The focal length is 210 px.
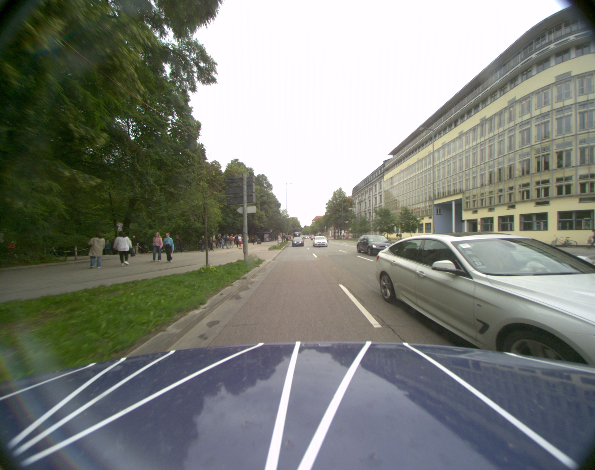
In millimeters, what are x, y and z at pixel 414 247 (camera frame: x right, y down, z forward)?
(2299, 203, 4134)

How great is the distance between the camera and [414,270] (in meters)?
3.61

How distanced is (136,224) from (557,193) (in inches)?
2665

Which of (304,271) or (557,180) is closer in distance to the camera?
(304,271)

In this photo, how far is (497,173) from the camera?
1044 inches

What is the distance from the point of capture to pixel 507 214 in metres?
25.3

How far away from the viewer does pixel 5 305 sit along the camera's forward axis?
4.88 meters

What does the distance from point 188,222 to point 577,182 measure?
3920 centimetres

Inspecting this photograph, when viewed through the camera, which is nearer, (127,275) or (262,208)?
(127,275)

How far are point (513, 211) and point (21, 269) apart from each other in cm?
4103

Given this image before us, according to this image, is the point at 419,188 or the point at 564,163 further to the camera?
the point at 419,188

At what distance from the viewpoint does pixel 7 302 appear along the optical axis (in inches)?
199

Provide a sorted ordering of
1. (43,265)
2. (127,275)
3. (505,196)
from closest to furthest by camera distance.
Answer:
(127,275), (43,265), (505,196)

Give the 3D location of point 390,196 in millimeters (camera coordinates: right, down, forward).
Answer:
(25181, -11326, 57498)

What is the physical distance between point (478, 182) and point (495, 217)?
5.57 metres

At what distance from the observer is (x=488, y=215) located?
27936mm

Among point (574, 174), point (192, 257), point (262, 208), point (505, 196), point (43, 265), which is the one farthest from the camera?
point (262, 208)

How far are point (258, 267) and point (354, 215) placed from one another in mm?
71144

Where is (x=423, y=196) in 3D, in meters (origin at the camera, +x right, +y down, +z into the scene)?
(25.41, -8.26, 42.56)

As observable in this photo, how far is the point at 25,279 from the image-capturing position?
7768mm

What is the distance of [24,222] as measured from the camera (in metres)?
9.04

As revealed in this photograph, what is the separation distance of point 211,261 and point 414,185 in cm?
4617

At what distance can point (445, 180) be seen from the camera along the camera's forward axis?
36.0 metres
